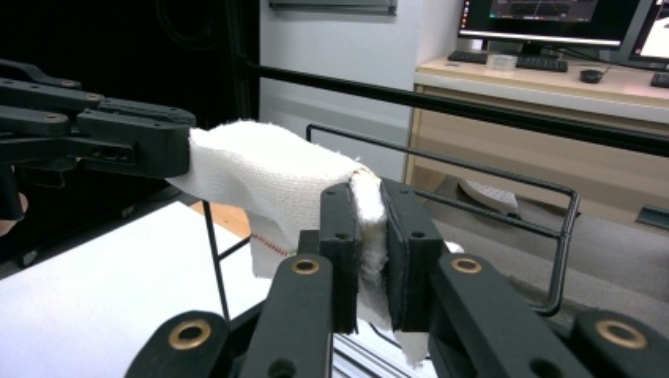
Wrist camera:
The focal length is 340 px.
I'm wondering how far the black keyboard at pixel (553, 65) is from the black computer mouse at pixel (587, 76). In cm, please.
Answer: The distance is about 19.2 cm.
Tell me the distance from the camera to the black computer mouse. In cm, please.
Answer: Roughly 109.9 cm from the viewpoint.
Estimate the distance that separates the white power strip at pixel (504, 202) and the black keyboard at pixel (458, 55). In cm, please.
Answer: Around 73.6 cm, point to point.
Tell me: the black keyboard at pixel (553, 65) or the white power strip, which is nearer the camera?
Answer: It looks like the black keyboard is nearer.
